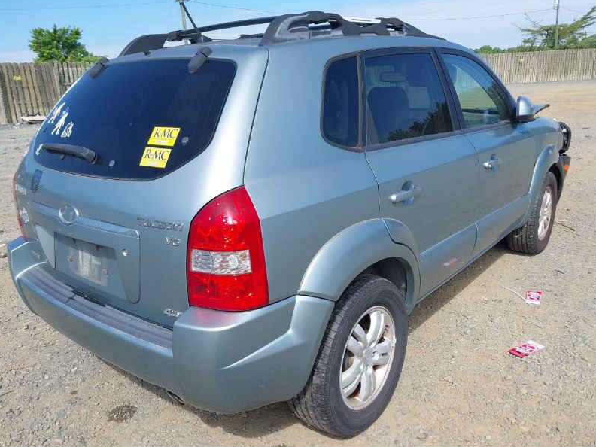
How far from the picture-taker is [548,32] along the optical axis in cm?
4741

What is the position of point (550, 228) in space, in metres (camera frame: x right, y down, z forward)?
(2.40, 0.05, 4.96)

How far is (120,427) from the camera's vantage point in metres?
2.67

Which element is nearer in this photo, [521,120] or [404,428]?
[404,428]

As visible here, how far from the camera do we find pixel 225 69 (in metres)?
2.16

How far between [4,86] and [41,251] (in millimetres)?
17862

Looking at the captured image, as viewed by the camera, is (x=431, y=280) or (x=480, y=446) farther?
(x=431, y=280)

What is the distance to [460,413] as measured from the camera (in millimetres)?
2693

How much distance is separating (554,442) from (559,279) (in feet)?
6.85

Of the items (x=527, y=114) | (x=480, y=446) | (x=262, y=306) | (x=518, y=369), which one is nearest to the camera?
(x=262, y=306)

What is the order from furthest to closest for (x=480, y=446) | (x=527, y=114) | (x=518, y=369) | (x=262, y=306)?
(x=527, y=114) > (x=518, y=369) > (x=480, y=446) > (x=262, y=306)

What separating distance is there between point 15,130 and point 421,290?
16736 millimetres

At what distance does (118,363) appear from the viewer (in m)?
2.30

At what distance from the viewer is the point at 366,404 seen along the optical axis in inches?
101

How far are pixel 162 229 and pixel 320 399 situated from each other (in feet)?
3.34

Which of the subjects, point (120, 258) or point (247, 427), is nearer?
point (120, 258)

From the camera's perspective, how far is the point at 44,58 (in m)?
59.0

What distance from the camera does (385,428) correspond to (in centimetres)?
263

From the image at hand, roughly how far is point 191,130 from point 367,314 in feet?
4.02

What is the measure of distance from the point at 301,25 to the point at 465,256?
187 cm

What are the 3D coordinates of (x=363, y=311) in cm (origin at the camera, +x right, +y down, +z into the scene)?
(30, 41, 240)

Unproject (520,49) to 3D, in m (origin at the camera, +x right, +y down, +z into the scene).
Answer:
(20.20, -15.82, 47.25)

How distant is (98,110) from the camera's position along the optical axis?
2.50 meters
